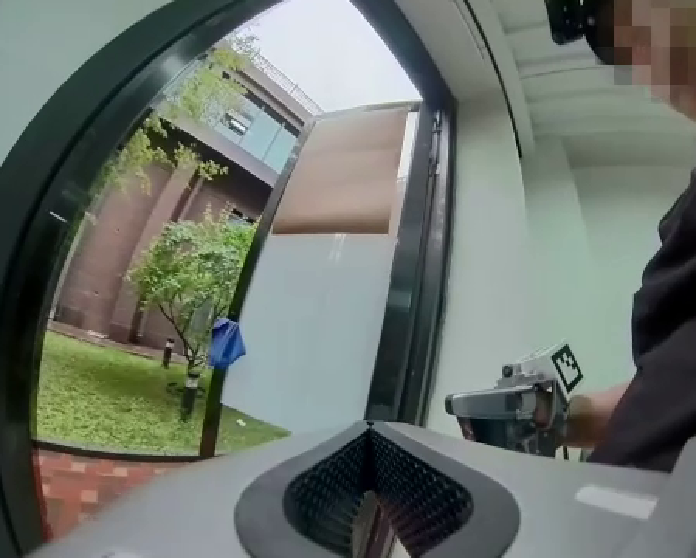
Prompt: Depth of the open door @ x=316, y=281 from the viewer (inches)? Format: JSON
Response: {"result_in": 36.4}

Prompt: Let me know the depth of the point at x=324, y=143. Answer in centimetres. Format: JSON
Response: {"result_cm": 123.9}

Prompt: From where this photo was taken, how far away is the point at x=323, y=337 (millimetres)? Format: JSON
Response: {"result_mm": 829}

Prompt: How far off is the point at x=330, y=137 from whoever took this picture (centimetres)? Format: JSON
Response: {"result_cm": 124.8}

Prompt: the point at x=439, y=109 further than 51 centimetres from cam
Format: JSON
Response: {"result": true}

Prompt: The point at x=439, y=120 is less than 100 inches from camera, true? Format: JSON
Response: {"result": true}

